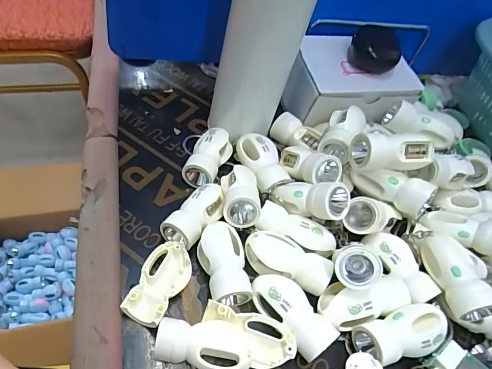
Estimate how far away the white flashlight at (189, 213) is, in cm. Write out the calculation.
Endpoints: (166, 241), (220, 186)
Actual size ≈ 6.4 cm
Size in the image = √((220 - 166)² + (241 - 186)²) = 77 px
Focal length ≈ 370 px
Depth = focal length · actual size / size in the image = 370 · 6.4 / 77 = 30.8 cm
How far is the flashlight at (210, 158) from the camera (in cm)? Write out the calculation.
Endpoints: (226, 130), (189, 185)
Actual size ≈ 6.2 cm
Size in the image = √((226 - 189)² + (185 - 130)²) = 66 px
Depth = focal length · actual size / size in the image = 370 · 6.2 / 66 = 34.8 cm
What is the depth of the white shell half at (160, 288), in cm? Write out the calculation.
Endpoints: (184, 244), (133, 320)
Actual size ≈ 6.8 cm
Size in the image = √((184 - 133)² + (320 - 244)²) = 92 px
Depth = focal length · actual size / size in the image = 370 · 6.8 / 92 = 27.3 cm
